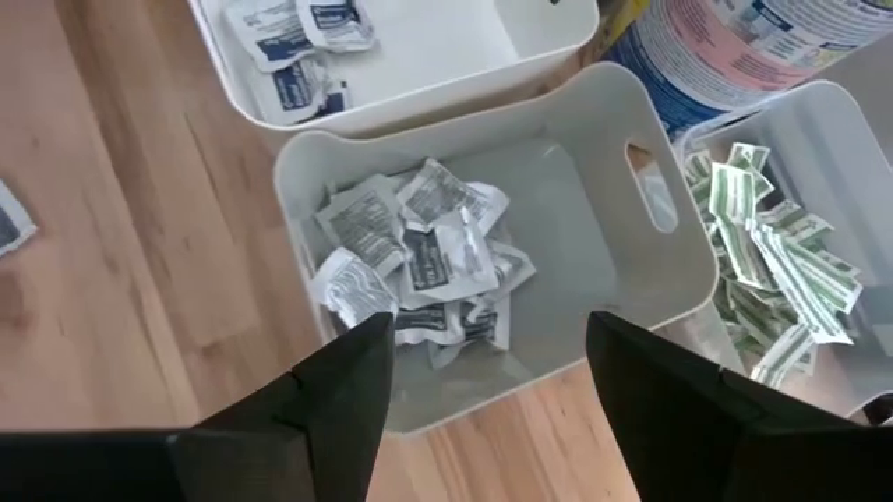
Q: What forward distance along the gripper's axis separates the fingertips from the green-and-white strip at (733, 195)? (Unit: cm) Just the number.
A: 18.8
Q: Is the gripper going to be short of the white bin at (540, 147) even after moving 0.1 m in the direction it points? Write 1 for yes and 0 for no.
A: 1
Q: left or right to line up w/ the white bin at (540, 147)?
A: right
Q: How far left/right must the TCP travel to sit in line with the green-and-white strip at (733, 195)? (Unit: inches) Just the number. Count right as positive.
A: 6.6
